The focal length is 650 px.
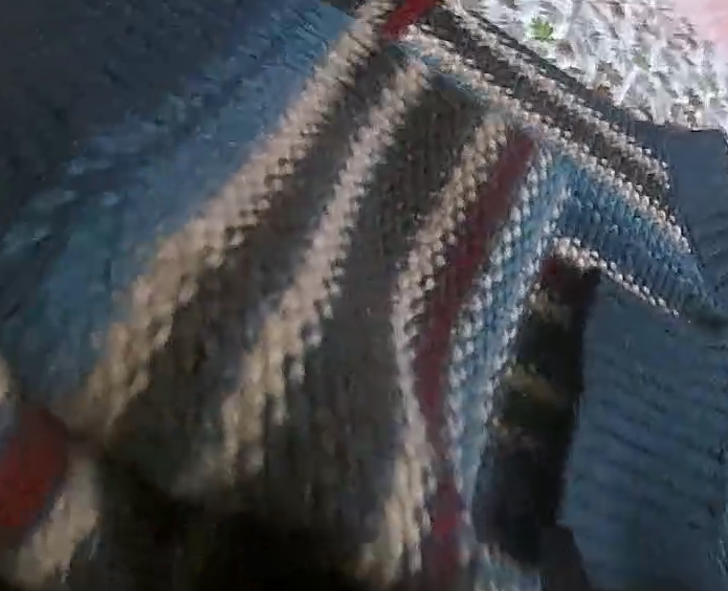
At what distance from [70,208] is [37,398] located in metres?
0.035

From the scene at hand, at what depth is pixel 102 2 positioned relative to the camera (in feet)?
0.441

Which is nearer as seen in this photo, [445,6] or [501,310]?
[501,310]

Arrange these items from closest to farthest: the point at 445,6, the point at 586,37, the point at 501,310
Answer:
the point at 501,310, the point at 445,6, the point at 586,37

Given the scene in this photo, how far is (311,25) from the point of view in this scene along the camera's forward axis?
157 mm

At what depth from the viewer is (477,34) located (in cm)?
19.7

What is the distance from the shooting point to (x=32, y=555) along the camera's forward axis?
101mm

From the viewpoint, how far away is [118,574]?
10.8 cm

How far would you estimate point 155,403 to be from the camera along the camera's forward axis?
0.339ft

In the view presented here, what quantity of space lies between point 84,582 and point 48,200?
0.234 feet

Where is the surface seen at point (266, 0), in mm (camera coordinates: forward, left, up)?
(154, 27, 77)

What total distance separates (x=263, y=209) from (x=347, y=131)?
0.034 meters

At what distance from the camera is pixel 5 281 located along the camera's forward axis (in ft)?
0.347

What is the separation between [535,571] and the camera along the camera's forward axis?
148mm

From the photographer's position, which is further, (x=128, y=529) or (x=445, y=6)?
(x=445, y=6)

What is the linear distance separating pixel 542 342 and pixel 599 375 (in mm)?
21

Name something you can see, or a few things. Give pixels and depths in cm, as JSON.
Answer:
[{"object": "striped sweater", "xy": [265, 292], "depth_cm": 11.7}]

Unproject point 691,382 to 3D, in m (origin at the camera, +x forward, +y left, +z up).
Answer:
(0.187, -0.105, -0.026)
